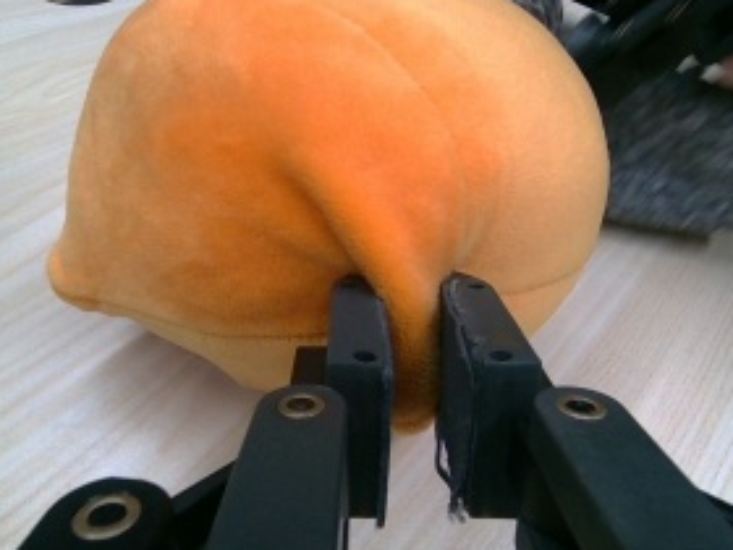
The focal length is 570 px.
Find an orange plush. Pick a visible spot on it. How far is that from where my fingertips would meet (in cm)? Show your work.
Where the fingertips would meet: pixel (407, 328), depth ≈ 11.4 cm
Orange plush: pixel (328, 174), depth ≈ 9.0 cm
Forward = object depth − fingertip depth = 9.0 − 11.4 = -2.4 cm
Right of the fingertips ≈ -1.4 cm
Down from the fingertips ≈ -2.6 cm
Straight-line distance = √(forward² + right² + down²) = √((-2.4)² + (-1.4)² + (-2.6)²) = 3.8 cm
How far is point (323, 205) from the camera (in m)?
0.09
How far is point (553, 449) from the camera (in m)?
0.07
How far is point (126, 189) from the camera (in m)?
0.10
